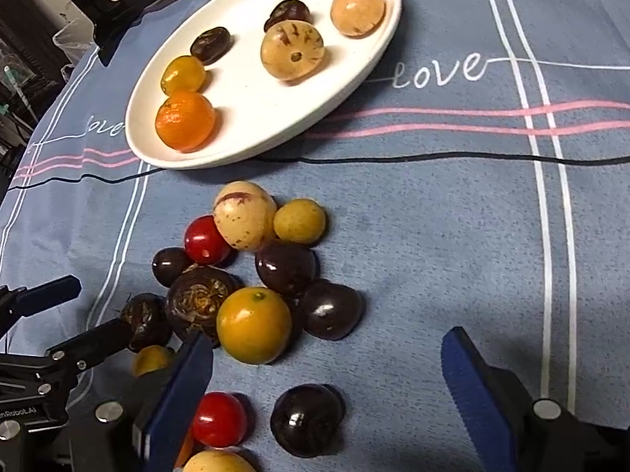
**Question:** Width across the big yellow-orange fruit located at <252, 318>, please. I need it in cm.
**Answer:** about 3.7 centimeters

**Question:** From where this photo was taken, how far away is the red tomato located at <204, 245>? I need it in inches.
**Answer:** about 8.5 inches

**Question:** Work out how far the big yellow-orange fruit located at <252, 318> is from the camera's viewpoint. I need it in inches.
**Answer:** about 6.7 inches

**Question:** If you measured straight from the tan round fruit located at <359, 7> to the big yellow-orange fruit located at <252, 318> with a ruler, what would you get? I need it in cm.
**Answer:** about 22.6 centimeters

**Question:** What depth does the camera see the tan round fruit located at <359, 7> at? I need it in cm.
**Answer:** about 24.4 centimeters

